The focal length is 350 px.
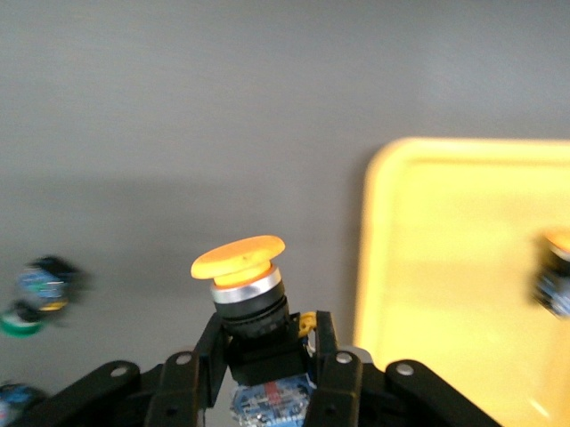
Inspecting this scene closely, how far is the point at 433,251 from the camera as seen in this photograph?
0.335 meters

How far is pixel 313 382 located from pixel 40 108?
33.3 cm

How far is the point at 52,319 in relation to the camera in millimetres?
372

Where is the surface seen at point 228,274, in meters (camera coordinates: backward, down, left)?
(-0.139, 0.024, 0.024)

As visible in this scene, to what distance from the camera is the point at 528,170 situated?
0.311m

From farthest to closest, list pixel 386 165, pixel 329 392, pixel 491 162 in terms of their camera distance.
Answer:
pixel 491 162, pixel 386 165, pixel 329 392

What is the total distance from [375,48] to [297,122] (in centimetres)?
8.9

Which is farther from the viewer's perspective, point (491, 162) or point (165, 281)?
point (165, 281)

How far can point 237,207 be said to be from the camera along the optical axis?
1.085 ft

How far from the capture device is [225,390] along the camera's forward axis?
1.287 ft

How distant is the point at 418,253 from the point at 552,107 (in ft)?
0.565

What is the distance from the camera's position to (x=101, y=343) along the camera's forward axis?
0.379 meters

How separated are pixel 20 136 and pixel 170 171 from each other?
14.2 cm

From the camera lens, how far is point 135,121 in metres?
0.311

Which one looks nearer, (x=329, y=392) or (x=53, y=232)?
(x=329, y=392)

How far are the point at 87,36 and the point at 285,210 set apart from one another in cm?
22.8

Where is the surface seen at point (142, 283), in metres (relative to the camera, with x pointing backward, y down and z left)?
(-0.357, 0.071, 0.150)

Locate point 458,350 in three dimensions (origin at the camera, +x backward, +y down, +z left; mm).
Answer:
(-368, 147, -184)

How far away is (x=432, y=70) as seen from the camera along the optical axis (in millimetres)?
292

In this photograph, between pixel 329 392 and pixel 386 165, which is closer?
pixel 329 392

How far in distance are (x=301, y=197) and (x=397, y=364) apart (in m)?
0.225

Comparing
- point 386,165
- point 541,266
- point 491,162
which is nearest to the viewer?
point 386,165

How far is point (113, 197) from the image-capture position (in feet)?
1.087
